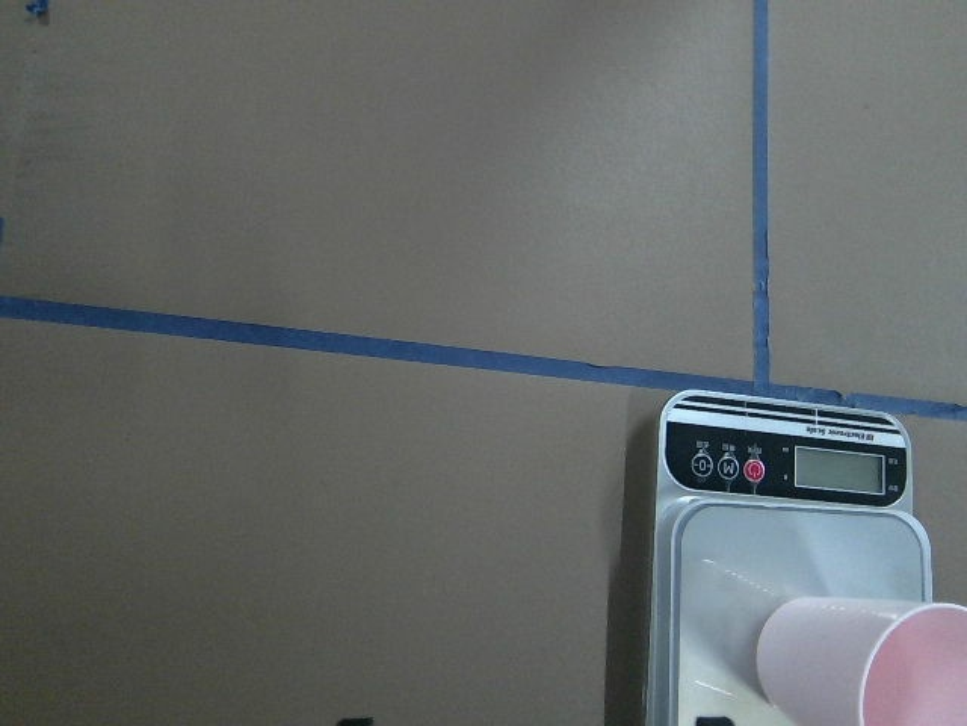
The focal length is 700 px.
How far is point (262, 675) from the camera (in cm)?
32.8
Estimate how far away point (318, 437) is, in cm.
34.8
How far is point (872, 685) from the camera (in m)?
0.314
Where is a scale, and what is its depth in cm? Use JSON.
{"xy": [783, 498], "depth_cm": 36.6}
